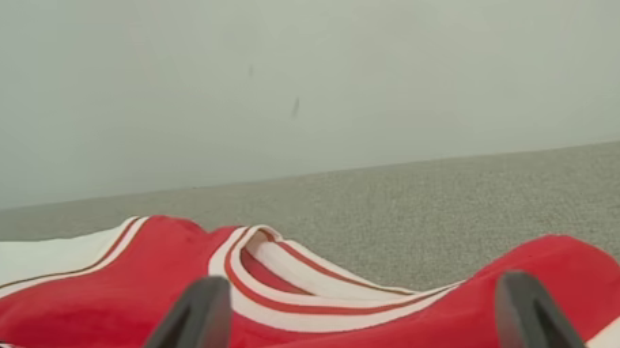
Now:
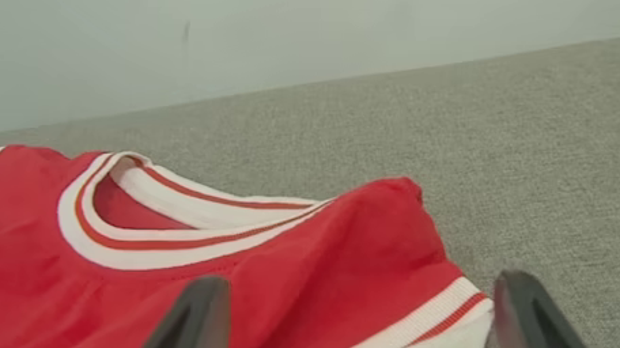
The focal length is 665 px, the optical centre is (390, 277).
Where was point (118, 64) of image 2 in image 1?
[235, 132]
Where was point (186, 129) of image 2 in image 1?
[313, 206]
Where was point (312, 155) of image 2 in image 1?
[438, 240]
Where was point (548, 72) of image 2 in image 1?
out of view
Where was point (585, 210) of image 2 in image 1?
out of view
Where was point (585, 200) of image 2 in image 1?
out of view
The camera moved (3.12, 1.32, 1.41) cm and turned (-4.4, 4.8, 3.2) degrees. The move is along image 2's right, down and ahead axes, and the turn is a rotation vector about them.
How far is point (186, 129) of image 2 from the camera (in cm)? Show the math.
In image 1: (313, 206)
Lens distortion: small
Corrected for the turn = (313, 206) rotated by (4.4, -4.8, -3.2) degrees = (249, 159)
Disparity in x = 249 - 186 = 63 px
Pixels from centre = 249 - 390 = -141 px
Depth = (focal length * move right - pixels from centre * move ahead) / disparity = (665 * 3.12 - (-141) * 1.41) / 63 = (2074.8 - (-198.81)) / 63 = 2273.61 / 63 = 36.1 cm
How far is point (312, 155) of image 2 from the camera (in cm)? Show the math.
In image 1: (438, 240)
Lens distortion: small
Corrected for the turn = (438, 240) rotated by (4.4, -4.8, -3.2) degrees = (379, 188)
Disparity in x = 379 - 312 = 67 px
Pixels from centre = 379 - 390 = -11 px
Depth = (focal length * move right - pixels from centre * move ahead) / disparity = (665 * 3.12 - (-11) * 1.41) / 67 = (2074.8 - (-15.51)) / 67 = 2090.31 / 67 = 31.2 cm
